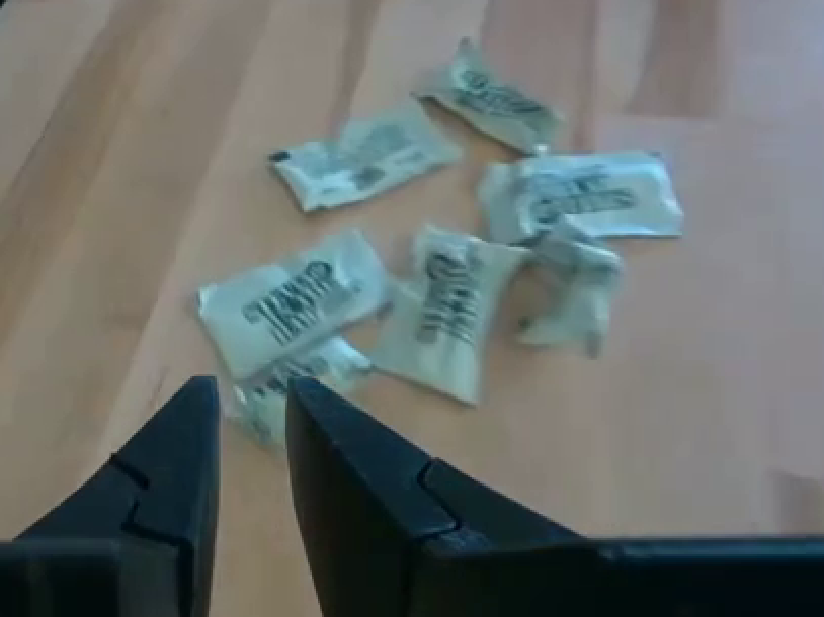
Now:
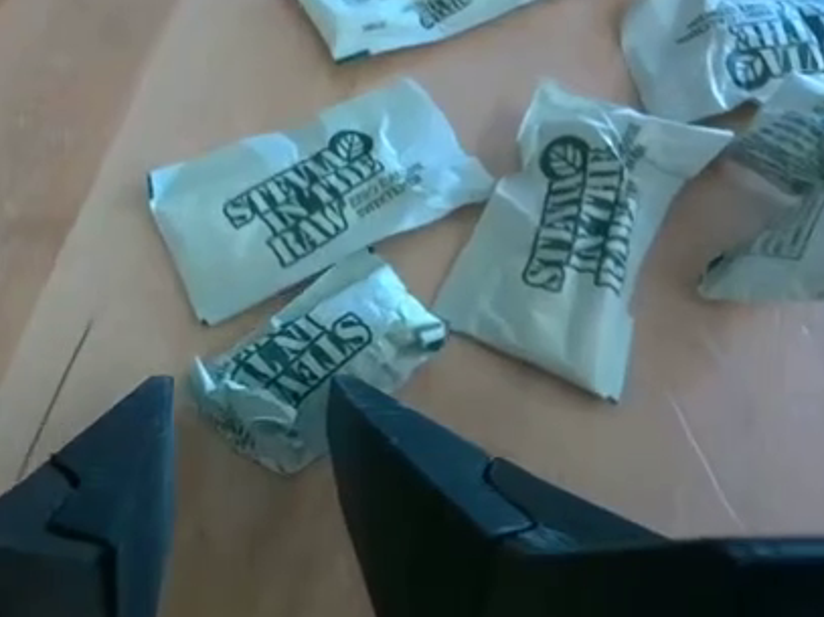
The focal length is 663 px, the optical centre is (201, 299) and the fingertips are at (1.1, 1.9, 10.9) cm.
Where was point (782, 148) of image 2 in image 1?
[556, 259]
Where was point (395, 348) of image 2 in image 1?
[342, 374]
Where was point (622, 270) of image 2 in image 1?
[471, 330]
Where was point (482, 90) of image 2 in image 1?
[392, 227]
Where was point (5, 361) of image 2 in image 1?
[112, 401]
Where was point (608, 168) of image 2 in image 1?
[461, 272]
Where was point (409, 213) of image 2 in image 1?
[355, 310]
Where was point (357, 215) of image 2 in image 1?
[324, 313]
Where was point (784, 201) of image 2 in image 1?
[559, 287]
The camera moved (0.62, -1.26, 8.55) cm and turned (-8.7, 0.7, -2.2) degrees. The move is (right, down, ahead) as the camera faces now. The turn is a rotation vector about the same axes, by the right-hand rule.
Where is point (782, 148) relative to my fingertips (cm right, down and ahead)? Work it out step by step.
Same point in image 1: (556, 259)
Lens distortion: small
Corrected for the turn = (556, 259) rotated by (8.7, -0.7, 2.2) degrees = (556, 171)
Parallax in x = 556 - 782 = -226 px
Pixels from centre = 556 - 201 = 355 px
Depth = (focal length × move right - pixels from centre × move ahead) / parallax = (663 × 0.62 - 355 × 8.55) / (-226) = (411.06 - 3035.25) / (-226) = -2624.19 / (-226) = 11.6 cm
Right of the camera = (x - centre x) × depth / focal length = (782 - 201) × 11.6 / 663 = 10.2 cm
Down from the camera = (y - centre y) × depth / focal length = (148 - 299) × 11.6 / 663 = -2.6 cm
Offset = (right, down, depth) - fingertips = (10.2, -2.6, 11.6) - (1.1, 1.9, 10.9) = (9.1, -4.5, 0.7) cm
Between the fingers? no
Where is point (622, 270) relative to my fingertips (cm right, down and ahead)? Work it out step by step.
Same point in image 1: (471, 330)
Lens distortion: small
Corrected for the turn = (471, 330) rotated by (8.7, -0.7, 2.2) degrees = (463, 239)
Parallax in x = 463 - 622 = -159 px
Pixels from centre = 463 - 201 = 262 px
Depth = (focal length × move right - pixels from centre × move ahead) / parallax = (663 × 0.62 - 262 × 8.55) / (-159) = (411.06 - 2240.1) / (-159) = -1829.04 / (-159) = 11.5 cm
Right of the camera = (x - centre x) × depth / focal length = (622 - 201) × 11.5 / 663 = 7.3 cm
Down from the camera = (y - centre y) × depth / focal length = (270 - 299) × 11.5 / 663 = -0.5 cm
Offset = (right, down, depth) - fingertips = (7.3, -0.5, 11.5) - (1.1, 1.9, 10.9) = (6.2, -2.4, 0.6) cm
Between the fingers? no
